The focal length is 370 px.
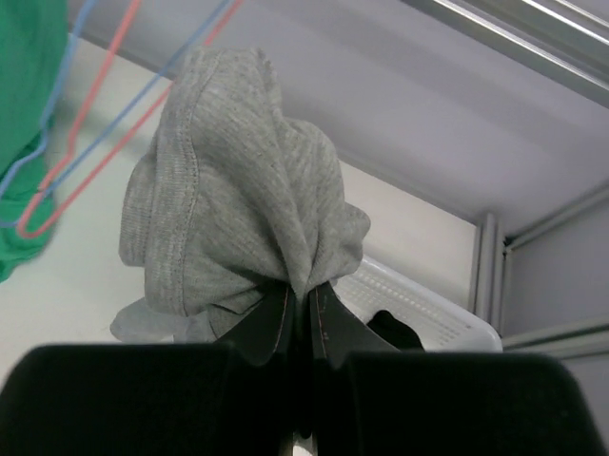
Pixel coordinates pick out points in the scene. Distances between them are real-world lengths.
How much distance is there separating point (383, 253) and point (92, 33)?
746mm

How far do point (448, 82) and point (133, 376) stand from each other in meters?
0.671

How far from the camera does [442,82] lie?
603 mm

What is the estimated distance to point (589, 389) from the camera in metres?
0.508

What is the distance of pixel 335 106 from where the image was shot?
0.715 m

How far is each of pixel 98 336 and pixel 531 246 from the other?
0.821 meters

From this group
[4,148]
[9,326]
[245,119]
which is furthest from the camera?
[9,326]

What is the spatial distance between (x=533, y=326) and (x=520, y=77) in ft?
1.416

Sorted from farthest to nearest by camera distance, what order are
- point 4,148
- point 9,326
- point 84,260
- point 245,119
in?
point 84,260 > point 9,326 > point 4,148 > point 245,119

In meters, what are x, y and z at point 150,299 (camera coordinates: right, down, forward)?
(-0.052, 0.022, 0.124)

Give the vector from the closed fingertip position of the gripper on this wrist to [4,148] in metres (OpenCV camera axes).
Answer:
(-0.382, -0.125, 0.318)

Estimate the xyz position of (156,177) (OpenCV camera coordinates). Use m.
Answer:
(-0.049, -0.018, 0.122)

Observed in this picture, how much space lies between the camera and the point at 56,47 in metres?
0.535

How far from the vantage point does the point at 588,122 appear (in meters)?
0.572

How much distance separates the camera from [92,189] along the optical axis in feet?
2.024

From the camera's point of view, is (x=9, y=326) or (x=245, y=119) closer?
(x=245, y=119)

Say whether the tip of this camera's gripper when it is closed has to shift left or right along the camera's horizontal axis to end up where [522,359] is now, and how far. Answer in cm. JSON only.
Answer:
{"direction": "right", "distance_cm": 2.1}

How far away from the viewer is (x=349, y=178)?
77.7 cm

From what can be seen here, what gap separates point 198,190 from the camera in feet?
0.392

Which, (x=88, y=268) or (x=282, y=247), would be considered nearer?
(x=282, y=247)

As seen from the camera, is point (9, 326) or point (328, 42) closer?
point (9, 326)

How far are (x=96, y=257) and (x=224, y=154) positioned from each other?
0.547m

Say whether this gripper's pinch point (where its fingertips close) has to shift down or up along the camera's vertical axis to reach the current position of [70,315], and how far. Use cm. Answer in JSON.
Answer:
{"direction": "down", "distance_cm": 10.1}

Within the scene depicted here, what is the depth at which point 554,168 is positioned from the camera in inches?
26.08

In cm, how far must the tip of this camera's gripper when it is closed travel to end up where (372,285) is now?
46.9

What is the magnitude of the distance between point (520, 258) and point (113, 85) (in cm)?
91.0

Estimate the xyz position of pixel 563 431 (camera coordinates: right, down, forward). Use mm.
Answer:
(21, 16, 29)
